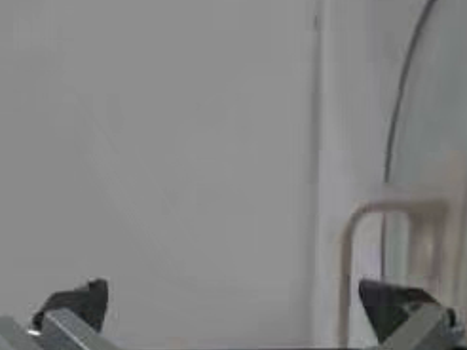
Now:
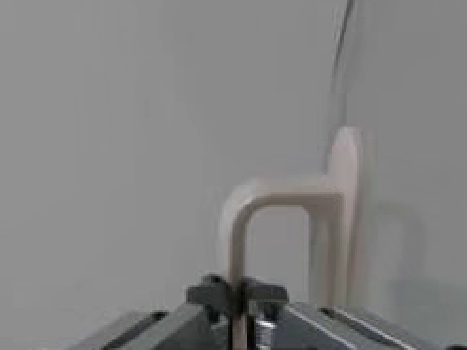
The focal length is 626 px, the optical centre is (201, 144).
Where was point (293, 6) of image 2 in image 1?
out of view
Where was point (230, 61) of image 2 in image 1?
out of view
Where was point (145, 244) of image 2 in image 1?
out of view
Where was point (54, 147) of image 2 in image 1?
out of view
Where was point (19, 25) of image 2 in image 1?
out of view
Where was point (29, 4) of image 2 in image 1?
out of view
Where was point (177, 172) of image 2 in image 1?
out of view
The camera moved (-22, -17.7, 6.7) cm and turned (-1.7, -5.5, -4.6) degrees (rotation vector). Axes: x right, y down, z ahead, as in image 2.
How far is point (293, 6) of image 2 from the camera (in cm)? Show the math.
Same point in image 1: out of view, so can't triangulate
Depth ≈ 50.1 cm
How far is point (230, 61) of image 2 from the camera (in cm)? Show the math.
Same point in image 1: out of view, so can't triangulate
Depth ≈ 51.4 cm
